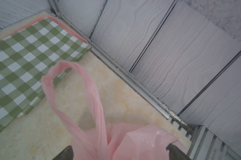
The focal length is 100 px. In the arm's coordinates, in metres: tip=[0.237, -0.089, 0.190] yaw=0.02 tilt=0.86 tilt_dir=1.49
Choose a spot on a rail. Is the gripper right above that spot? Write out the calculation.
Rail: at (135, 83)
Spot straight below the gripper: (114, 138)
Offset right in the image ~ 0.066 m
Offset up in the image ~ 0.162 m
Image right, in the arm's axes = (cos(yaw), sin(yaw)) = (cos(0.02), sin(0.02)) = (1.000, 0.020)
Image up, in the arm's axes = (-sin(yaw), cos(yaw)) = (-0.020, 1.000)
Move = offset right * image right + offset up * image up = 0.066 * (1.000, 0.020) + 0.162 * (-0.020, 1.000) = (0.063, 0.163) m
New position = tip + move = (0.237, -0.089) + (0.063, 0.163) = (0.300, 0.074) m
Length of the move = sqrt(0.063**2 + 0.163**2) = 0.175 m
Lined up (within 0.02 m)? 0.175 >= 0.02, so no
